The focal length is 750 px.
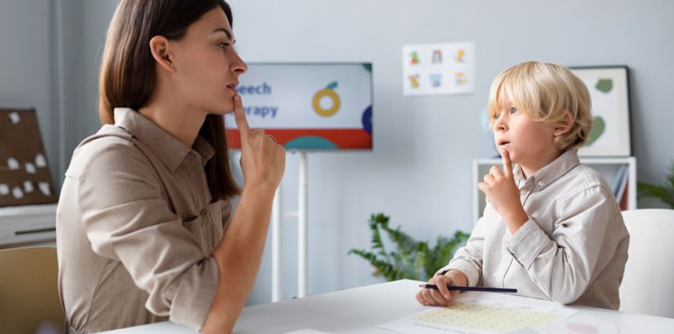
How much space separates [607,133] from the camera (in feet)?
11.2

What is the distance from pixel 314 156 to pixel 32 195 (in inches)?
60.2

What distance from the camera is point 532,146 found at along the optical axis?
165 cm

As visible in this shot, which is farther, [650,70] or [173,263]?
[650,70]

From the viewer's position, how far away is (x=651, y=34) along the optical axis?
11.2ft

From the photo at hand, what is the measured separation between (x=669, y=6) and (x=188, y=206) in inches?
108

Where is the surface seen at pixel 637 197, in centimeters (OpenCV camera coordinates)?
(136, 14, 340)

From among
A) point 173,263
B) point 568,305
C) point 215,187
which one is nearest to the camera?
point 173,263

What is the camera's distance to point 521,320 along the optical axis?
1212mm

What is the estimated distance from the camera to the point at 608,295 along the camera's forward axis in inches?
60.0

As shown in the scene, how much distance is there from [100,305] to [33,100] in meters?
3.30

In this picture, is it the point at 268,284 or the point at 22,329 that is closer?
the point at 22,329

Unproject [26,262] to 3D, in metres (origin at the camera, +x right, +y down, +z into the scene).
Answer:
(-0.63, 0.19, 1.54)

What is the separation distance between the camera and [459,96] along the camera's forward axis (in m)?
3.78

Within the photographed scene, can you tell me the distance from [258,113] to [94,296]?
2419 millimetres

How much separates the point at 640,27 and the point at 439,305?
2537mm

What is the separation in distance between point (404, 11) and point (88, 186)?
2877mm

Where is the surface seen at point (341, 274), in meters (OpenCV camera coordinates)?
(0.02, 0.58, 4.05)

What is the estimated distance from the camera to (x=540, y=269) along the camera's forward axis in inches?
55.6

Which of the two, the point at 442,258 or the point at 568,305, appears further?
the point at 442,258

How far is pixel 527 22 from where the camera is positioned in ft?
11.9

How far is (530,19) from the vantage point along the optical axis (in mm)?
3632

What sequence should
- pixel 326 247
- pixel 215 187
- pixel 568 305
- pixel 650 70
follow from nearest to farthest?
pixel 568 305 → pixel 215 187 → pixel 650 70 → pixel 326 247
